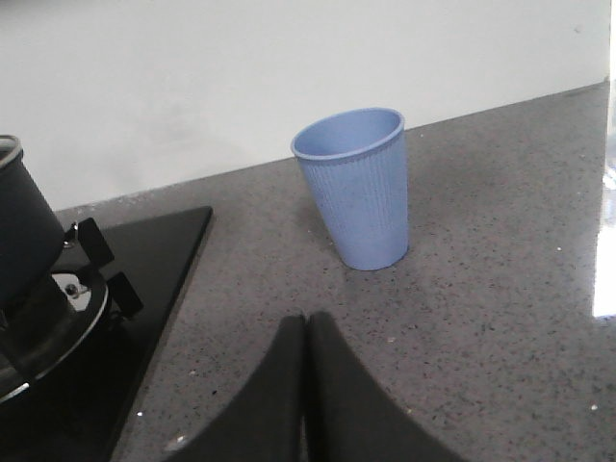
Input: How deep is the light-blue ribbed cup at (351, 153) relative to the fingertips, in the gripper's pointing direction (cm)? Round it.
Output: ~19 centimetres
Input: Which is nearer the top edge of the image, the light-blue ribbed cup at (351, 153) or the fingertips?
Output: the light-blue ribbed cup at (351, 153)
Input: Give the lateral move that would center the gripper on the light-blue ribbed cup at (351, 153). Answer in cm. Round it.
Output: 3 centimetres to the right
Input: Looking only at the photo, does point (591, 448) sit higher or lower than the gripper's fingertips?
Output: lower
